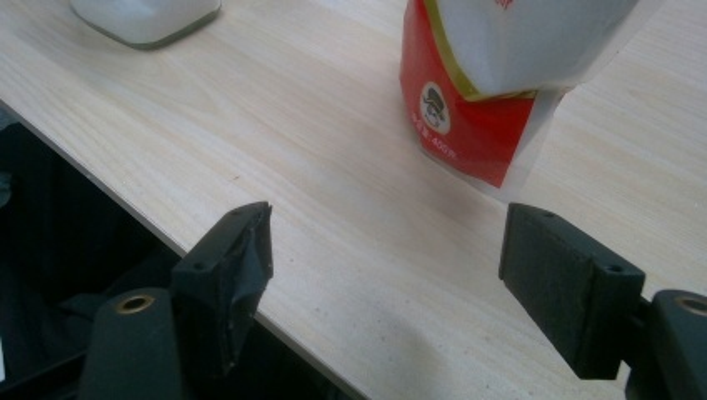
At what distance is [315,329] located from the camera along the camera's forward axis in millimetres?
132

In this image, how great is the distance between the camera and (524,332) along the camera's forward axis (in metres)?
0.14

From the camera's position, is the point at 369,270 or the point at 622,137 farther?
the point at 622,137

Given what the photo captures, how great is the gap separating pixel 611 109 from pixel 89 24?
327 millimetres

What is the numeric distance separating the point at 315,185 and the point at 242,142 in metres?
0.04

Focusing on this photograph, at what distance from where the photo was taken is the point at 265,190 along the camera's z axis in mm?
165

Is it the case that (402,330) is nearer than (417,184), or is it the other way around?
(402,330)

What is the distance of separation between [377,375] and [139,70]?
203 millimetres

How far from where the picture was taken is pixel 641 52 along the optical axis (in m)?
0.26

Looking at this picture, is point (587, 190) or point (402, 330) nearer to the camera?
point (402, 330)

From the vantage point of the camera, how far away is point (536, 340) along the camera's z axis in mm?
136

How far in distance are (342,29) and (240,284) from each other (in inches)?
8.60

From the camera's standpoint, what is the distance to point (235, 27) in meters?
0.23

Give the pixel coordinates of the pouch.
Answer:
(491,82)

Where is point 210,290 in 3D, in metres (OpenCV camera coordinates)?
(-0.023, 0.015, 0.060)

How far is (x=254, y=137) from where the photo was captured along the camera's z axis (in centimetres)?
18.3

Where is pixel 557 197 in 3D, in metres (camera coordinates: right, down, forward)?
(0.101, -0.001, 0.178)

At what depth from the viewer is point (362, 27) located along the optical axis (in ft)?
0.81
